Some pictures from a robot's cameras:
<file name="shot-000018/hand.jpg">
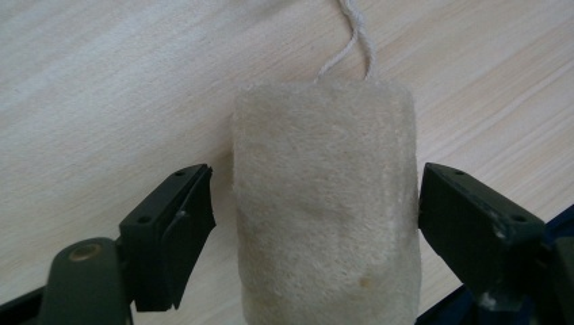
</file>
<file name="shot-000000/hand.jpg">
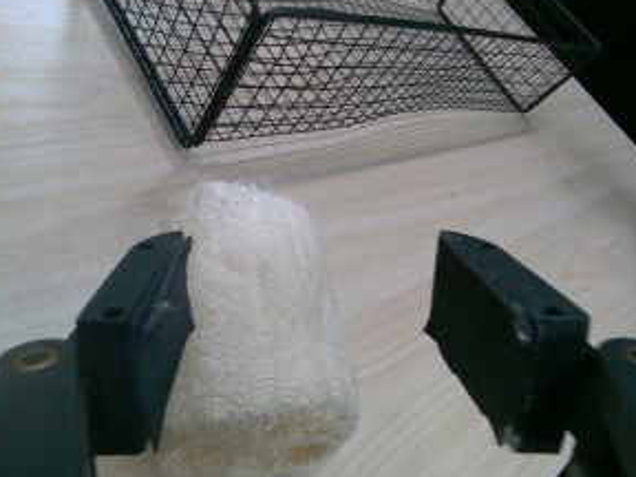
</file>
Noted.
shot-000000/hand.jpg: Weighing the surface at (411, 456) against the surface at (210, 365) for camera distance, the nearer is the surface at (210, 365).
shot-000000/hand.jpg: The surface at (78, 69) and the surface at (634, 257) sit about 43.7 cm from each other.
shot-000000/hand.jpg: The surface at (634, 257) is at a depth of 42.3 cm.
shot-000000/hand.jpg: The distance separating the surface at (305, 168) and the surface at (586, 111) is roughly 44.5 cm.
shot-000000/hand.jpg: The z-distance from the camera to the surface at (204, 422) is 9.2 cm.
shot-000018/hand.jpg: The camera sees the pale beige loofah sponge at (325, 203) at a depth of 8.0 cm.
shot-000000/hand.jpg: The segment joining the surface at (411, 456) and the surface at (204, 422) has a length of 13.6 cm.
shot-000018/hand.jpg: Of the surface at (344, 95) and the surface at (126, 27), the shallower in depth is the surface at (344, 95).
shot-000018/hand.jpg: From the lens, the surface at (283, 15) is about 11.8 cm away.
